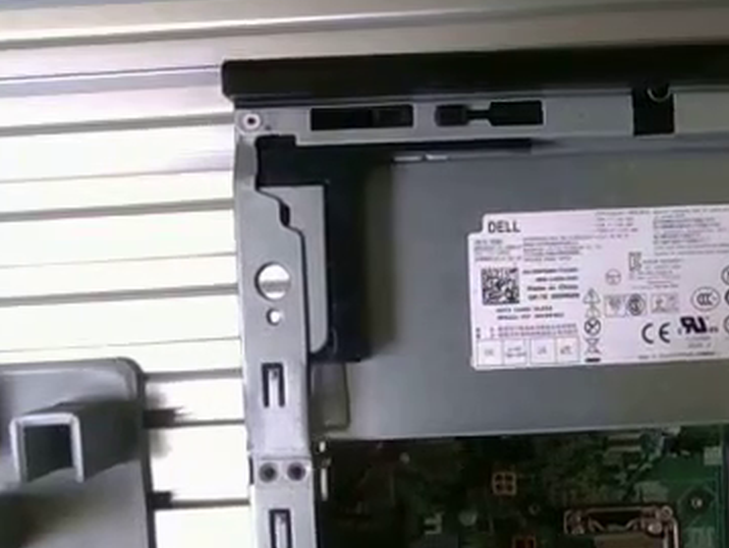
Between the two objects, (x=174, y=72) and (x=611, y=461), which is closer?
(x=611, y=461)

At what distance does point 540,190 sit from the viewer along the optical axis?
0.220 meters

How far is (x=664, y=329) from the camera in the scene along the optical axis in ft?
0.707

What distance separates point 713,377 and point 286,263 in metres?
0.121

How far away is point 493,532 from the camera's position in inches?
14.06

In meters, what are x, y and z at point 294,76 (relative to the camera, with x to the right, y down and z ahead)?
(-0.018, -0.051, 0.216)

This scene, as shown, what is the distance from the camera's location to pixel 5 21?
399mm

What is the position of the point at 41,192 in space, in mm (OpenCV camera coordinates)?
(-150, -37, 395)

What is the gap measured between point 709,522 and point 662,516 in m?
0.023

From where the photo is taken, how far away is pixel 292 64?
0.710 feet

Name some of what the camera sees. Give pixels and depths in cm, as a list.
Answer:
- case wall [275, 361]: 21.0 cm

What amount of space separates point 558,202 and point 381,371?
6.7 centimetres

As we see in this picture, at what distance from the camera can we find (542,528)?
0.354 metres

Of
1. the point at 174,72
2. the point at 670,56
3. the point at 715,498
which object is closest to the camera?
the point at 670,56

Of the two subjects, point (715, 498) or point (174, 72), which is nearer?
point (715, 498)

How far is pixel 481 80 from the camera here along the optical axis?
0.211 meters

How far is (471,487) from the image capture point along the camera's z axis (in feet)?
1.177

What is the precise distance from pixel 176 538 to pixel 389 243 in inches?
9.07
